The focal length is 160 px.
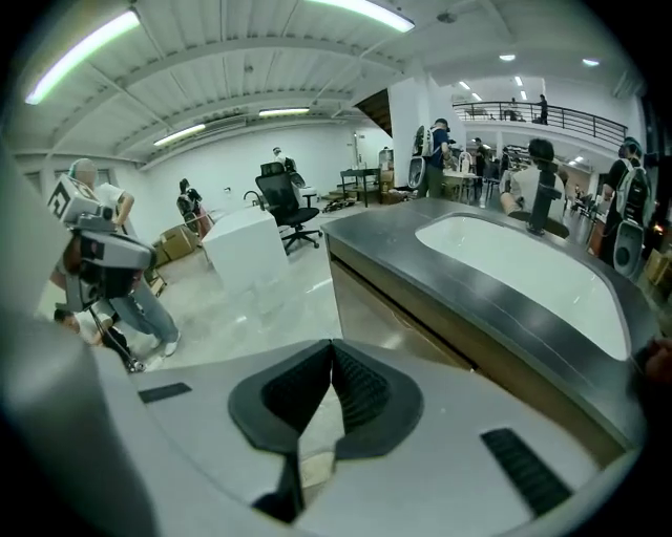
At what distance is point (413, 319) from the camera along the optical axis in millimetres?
216

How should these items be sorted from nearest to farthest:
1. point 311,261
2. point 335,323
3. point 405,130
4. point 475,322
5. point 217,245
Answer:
point 475,322
point 335,323
point 217,245
point 311,261
point 405,130

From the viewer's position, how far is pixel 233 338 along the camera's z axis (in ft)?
3.251

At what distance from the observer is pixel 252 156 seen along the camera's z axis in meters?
3.556

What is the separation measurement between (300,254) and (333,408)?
63.68 inches

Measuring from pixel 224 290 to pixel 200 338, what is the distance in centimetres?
62.8

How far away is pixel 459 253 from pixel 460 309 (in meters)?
0.339

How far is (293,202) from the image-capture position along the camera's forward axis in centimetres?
211.8

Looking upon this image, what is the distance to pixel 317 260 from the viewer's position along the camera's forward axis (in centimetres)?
176.3

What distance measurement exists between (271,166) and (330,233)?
2089 millimetres

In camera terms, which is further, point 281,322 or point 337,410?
point 281,322

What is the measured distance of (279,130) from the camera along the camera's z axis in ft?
11.590

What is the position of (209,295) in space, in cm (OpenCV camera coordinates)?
(-136.1, 34.8, 145.6)

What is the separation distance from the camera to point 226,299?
54.02 inches

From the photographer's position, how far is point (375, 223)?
1.183ft

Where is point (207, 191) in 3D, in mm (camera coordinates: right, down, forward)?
(-3378, -1929, 3349)

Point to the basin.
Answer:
(526,275)

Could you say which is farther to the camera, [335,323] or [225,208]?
[225,208]
